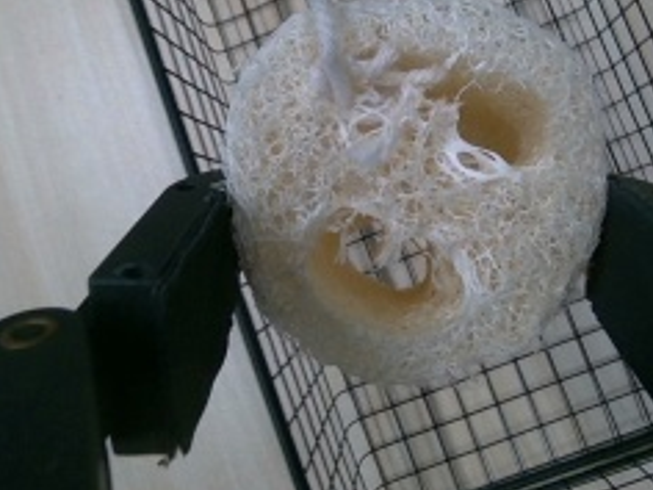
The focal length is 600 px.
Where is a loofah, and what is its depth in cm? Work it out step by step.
Pixel: (416, 159)
Opposite edges: (228, 186), (604, 186)
Size in the image = 604 - 228 = 376 px
True size ≈ 4.8 cm
Distance = focal length × true size / size in the image = 600 × 4.8 / 376 = 7.7 cm
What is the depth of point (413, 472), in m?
0.233
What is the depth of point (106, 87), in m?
0.255
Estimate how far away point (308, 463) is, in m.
0.233
